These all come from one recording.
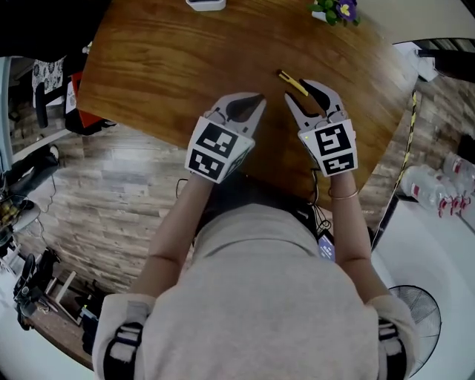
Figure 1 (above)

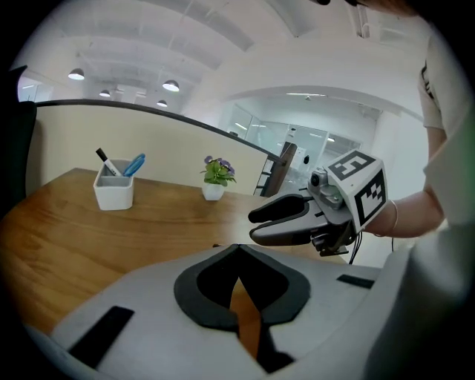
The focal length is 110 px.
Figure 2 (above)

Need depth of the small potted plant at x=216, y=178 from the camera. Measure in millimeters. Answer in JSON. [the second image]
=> {"value_mm": 336}
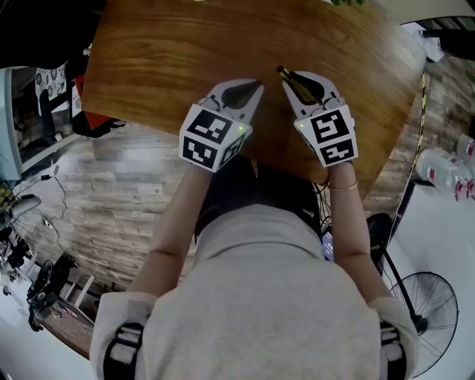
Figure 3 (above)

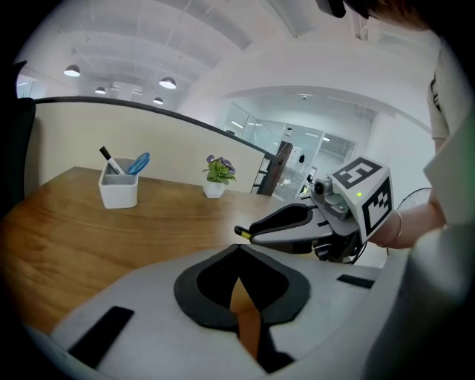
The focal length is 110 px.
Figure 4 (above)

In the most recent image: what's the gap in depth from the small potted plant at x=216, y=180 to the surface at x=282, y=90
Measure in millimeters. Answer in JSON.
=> {"value_mm": 1041}
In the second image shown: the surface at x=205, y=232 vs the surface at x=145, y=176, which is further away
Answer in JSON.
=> {"value": "surface at x=145, y=176"}
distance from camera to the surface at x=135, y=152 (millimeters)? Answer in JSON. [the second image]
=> {"value_mm": 367}
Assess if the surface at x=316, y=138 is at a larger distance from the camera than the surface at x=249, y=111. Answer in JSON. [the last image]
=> {"value": false}
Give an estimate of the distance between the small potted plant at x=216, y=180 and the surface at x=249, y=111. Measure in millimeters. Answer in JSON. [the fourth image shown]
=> {"value_mm": 4009}
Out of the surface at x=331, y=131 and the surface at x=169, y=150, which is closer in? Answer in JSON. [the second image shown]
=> {"value": "surface at x=169, y=150"}
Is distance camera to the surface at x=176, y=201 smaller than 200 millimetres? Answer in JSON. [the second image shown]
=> {"value": false}
